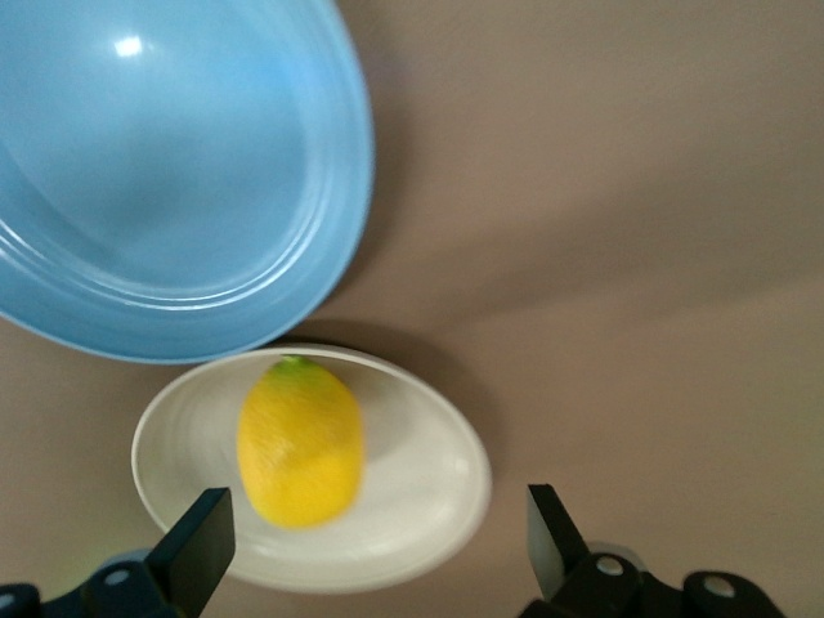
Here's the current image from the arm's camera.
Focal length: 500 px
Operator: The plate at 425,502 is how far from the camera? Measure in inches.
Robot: about 12.1 inches
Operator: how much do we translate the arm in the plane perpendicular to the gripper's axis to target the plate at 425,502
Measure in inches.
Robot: 0.7 inches to the right and 3.0 inches down
